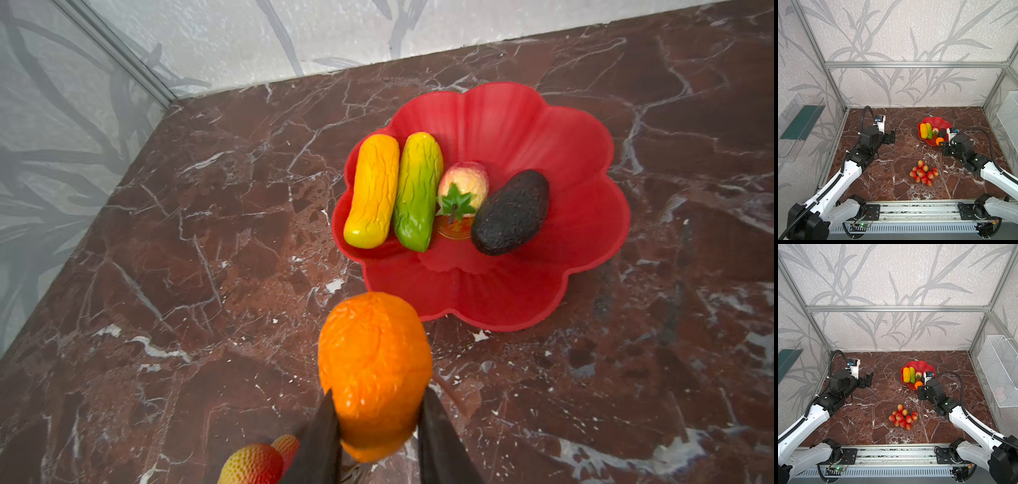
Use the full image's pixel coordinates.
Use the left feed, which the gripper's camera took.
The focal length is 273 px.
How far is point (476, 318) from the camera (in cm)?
20.7
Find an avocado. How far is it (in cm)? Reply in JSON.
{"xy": [511, 212], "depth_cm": 22.5}
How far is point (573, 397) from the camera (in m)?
0.206
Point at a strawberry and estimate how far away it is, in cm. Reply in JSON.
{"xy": [463, 180], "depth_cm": 25.4}
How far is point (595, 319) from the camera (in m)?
0.222
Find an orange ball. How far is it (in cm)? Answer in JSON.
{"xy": [375, 364], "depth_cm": 8.2}
